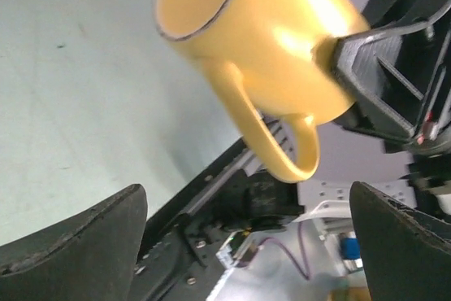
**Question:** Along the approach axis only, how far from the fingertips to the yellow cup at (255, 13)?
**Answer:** 0.042 metres

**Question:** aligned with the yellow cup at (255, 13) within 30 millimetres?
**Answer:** no

